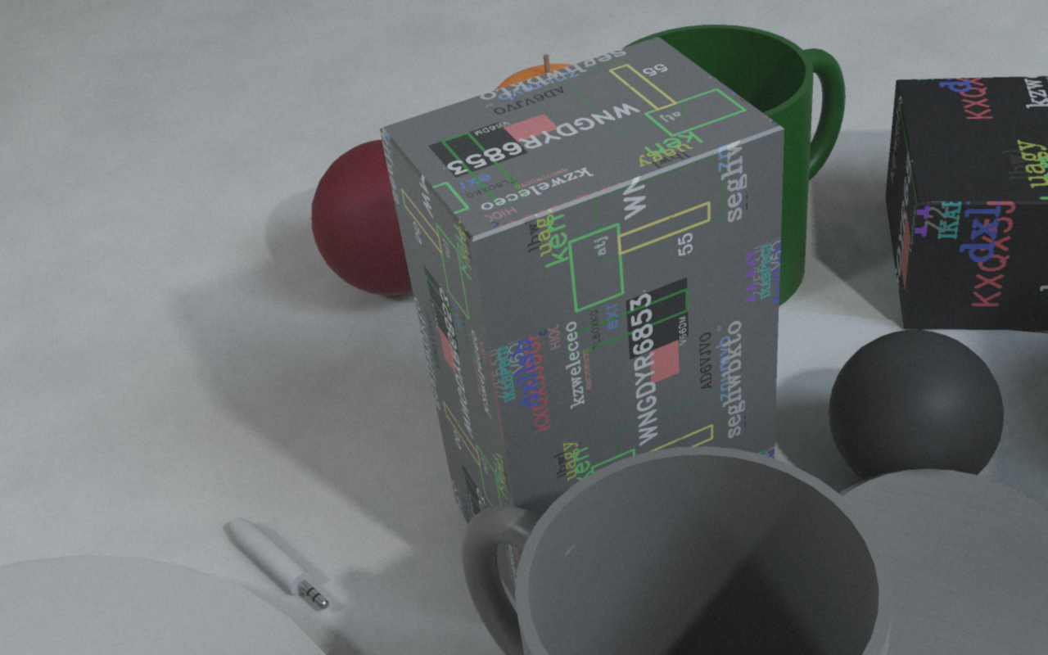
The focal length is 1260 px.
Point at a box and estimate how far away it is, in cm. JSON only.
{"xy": [592, 272], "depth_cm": 33.4}
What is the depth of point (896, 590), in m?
0.366
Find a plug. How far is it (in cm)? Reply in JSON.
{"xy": [276, 560], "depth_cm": 43.6}
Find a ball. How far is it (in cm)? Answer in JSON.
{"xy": [915, 406], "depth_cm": 40.2}
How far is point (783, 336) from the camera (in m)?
0.510
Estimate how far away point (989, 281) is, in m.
0.484
